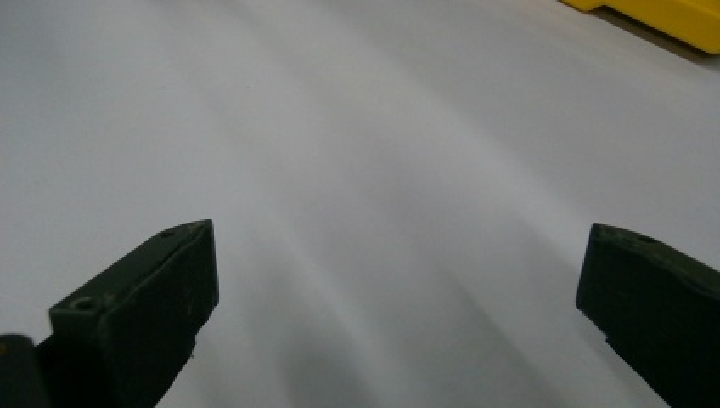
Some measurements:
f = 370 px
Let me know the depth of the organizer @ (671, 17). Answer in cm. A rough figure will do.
Approx. 19 cm
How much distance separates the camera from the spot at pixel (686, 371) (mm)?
Approx. 66 mm
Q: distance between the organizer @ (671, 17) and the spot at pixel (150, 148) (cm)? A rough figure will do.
Approx. 27 cm
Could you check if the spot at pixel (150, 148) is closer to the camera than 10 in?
Yes
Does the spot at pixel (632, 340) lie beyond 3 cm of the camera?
Yes
